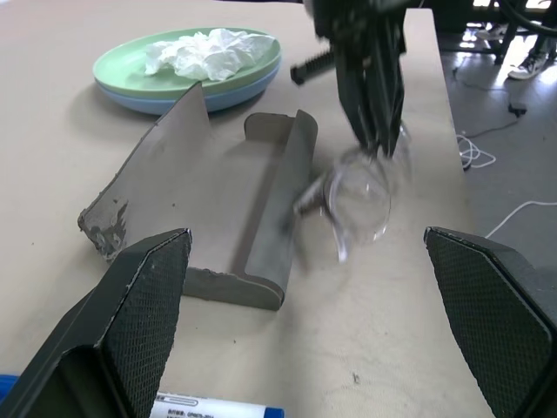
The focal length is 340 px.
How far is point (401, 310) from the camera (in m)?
0.173
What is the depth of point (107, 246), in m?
0.141
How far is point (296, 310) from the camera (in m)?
0.174
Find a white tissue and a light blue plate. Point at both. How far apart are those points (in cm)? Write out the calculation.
White tissue: pixel (215, 56), depth ≈ 28.8 cm
Light blue plate: pixel (223, 100), depth ≈ 29.6 cm
Offset across the image ≈ 3.6 cm
Depth offset = 29.6 - 28.8 = 0.8 cm
Straight-line distance = sqrt(offset across the image^2 + depth offset^2) = sqrt(3.6^2 + 0.8^2) = 3.7 cm
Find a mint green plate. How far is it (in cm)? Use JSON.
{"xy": [118, 70], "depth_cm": 34.0}
